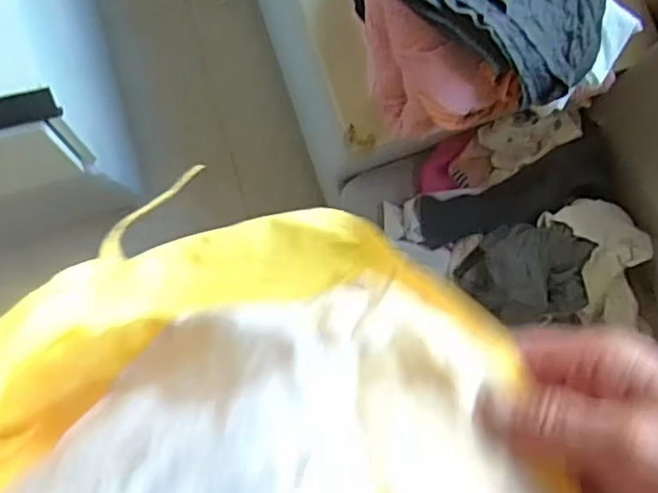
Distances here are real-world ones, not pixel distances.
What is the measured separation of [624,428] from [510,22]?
21.54 inches

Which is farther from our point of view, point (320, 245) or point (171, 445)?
point (320, 245)

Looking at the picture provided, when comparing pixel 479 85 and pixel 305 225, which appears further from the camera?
pixel 479 85

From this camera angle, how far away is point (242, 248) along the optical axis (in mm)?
451

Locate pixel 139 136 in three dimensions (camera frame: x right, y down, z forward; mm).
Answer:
(-402, -235, 1322)

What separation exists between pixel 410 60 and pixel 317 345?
524mm

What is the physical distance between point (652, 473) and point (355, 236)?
0.24 metres

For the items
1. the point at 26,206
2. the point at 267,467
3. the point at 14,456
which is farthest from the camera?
the point at 26,206

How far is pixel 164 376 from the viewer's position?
339mm

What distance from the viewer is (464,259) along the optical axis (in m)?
0.99

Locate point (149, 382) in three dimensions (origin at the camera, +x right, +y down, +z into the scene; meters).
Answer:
(-0.097, 0.072, 0.345)

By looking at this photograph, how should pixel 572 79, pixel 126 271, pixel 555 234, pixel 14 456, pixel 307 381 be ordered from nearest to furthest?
pixel 307 381, pixel 14 456, pixel 126 271, pixel 572 79, pixel 555 234

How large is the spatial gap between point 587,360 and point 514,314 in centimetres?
70.2

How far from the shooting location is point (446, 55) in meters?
0.71

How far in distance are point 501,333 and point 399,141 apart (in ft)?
1.85

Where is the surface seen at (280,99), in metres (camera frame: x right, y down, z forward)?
(-0.104, -0.313, 1.325)

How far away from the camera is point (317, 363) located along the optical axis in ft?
0.95

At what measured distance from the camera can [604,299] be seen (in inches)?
39.30

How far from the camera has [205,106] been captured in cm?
129.6

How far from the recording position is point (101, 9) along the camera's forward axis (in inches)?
51.94

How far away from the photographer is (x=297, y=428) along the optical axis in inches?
10.42

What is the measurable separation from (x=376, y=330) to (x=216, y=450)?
8.7 cm

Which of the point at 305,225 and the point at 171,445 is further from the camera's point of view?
the point at 305,225
